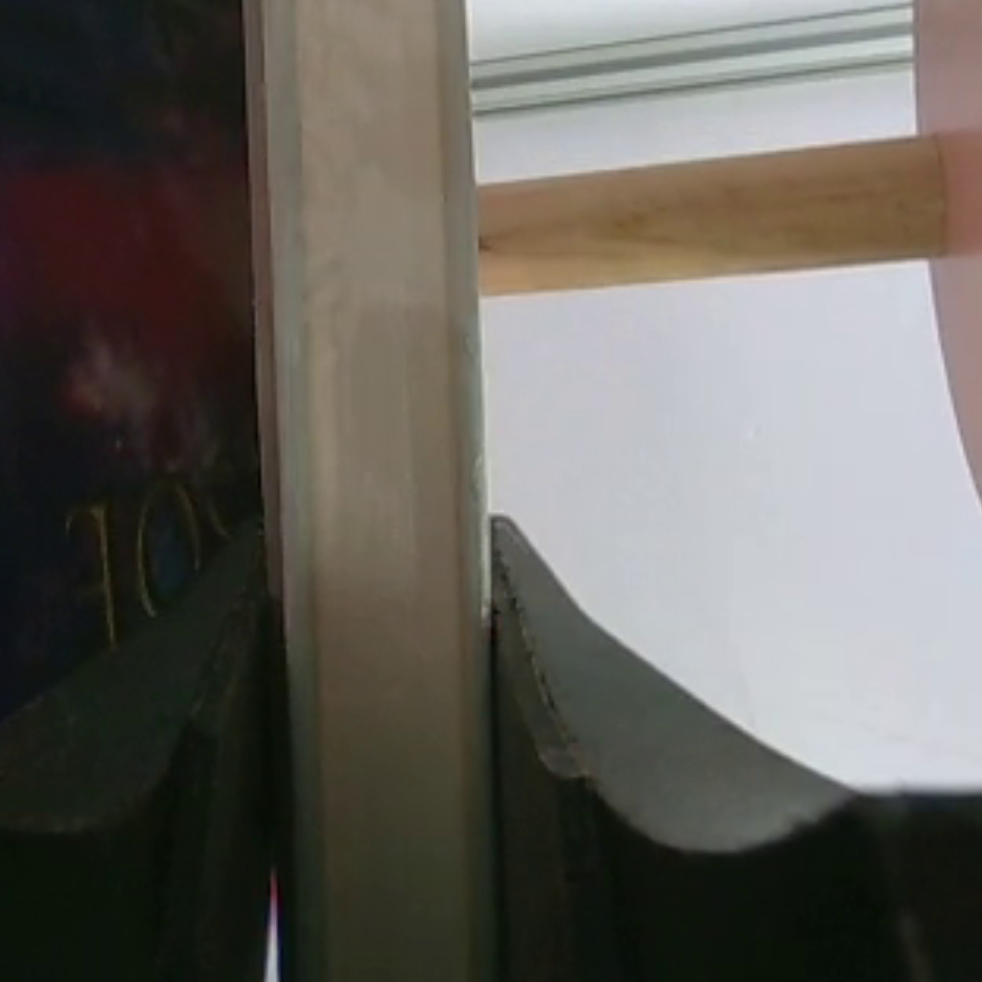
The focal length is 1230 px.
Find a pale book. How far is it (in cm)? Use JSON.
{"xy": [354, 259], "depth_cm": 10.5}
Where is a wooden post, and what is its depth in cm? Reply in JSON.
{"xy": [700, 218], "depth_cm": 29.6}
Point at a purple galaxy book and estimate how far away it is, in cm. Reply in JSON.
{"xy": [70, 259], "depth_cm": 15.2}
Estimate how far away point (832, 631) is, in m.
0.709
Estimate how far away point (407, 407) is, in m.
0.105
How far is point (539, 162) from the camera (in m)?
0.808
